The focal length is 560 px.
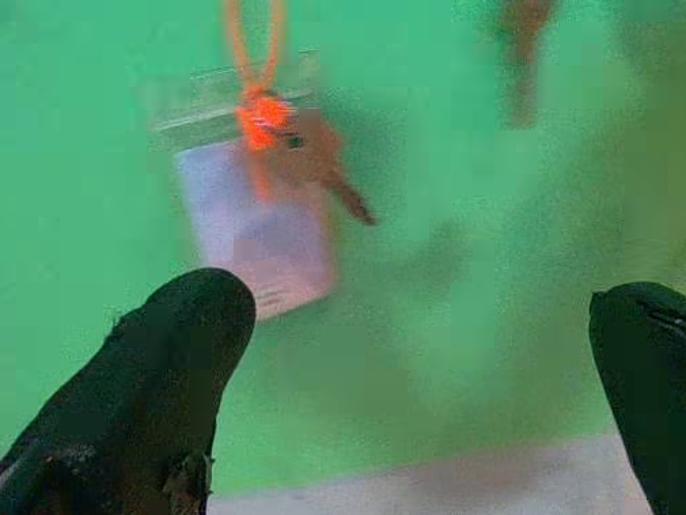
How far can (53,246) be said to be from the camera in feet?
0.718

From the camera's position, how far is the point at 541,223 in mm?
235

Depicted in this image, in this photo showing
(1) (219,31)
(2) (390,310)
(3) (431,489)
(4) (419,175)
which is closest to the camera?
(1) (219,31)

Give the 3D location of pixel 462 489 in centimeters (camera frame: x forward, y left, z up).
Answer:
(36.0, -7.9, -15.4)

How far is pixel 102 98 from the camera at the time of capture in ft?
0.616

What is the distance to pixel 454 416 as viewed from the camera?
308mm

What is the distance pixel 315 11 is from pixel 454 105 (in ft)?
0.195

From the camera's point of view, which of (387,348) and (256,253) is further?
(387,348)

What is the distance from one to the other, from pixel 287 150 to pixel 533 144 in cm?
9.8

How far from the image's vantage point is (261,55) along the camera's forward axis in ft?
0.604

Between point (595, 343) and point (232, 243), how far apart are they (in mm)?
132

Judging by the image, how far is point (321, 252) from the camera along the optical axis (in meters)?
0.216

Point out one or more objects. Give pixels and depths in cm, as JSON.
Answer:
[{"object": "orange-loop keys", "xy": [269, 180], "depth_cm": 18.6}]

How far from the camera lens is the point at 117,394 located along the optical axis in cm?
6.4

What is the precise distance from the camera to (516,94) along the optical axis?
20.1cm

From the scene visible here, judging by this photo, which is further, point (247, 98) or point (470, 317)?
point (470, 317)

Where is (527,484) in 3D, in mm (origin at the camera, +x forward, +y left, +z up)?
(365, -125, -154)

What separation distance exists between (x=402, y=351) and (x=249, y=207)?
12.0 centimetres
